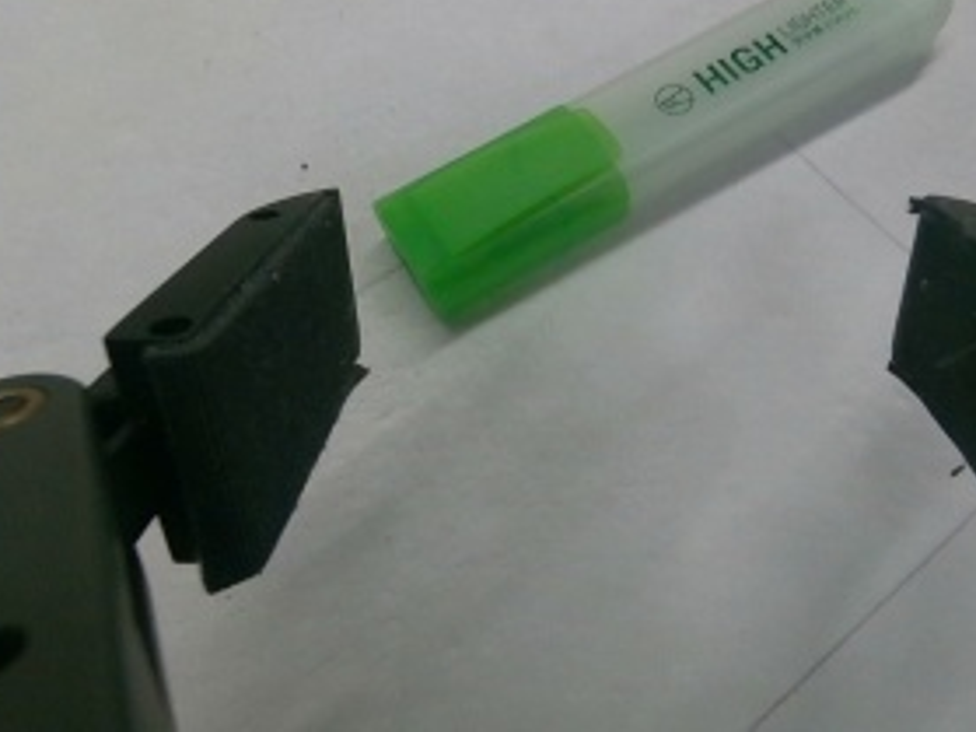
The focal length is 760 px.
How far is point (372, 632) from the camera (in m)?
0.11
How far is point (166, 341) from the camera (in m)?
0.07
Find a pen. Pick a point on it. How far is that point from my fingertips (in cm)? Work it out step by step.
Where the fingertips would meet: pixel (611, 279), depth ≈ 10.8 cm
Pen: pixel (659, 131), depth ≈ 13.6 cm
Ahead = object depth - fingertip depth = 13.6 - 10.8 = 2.8 cm
Right of the fingertips ≈ 1.0 cm
Down from the fingertips ≈ -2.8 cm
Total distance = sqrt(ahead^2 + right^2 + down^2) = sqrt(2.8^2 + 1.0^2 + (-2.8)^2) = 4.1 cm
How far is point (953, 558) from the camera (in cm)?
11.5
